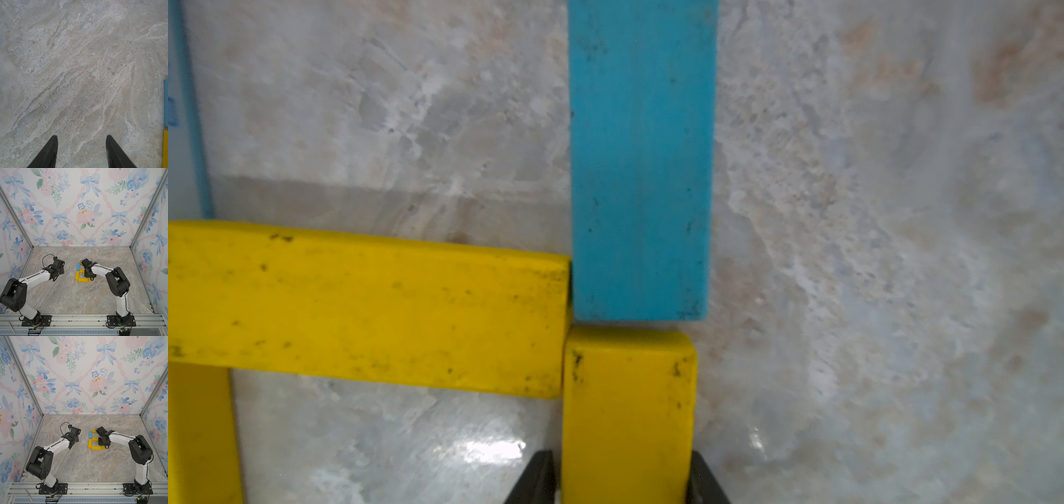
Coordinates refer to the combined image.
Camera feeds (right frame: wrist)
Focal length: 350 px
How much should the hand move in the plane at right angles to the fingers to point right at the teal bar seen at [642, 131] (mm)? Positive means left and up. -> (-4, +79)
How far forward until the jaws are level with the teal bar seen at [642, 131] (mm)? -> 13
